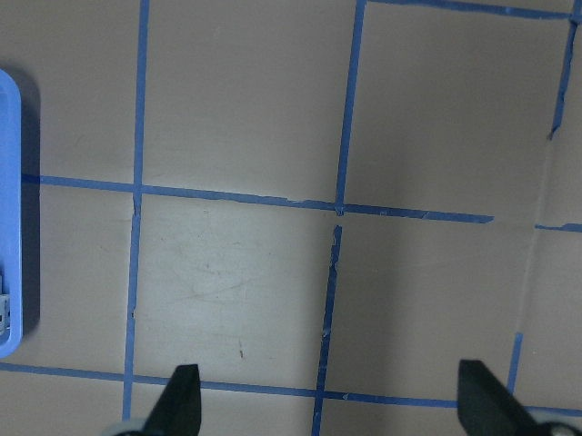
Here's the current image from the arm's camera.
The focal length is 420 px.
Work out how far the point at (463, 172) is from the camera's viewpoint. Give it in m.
0.499
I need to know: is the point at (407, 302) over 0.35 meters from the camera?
Yes.
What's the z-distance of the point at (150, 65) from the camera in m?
0.479
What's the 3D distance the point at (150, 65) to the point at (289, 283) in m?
0.301
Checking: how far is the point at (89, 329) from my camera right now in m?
0.521
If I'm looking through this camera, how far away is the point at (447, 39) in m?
0.478
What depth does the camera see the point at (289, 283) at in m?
0.516
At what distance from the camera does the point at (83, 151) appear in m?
0.491
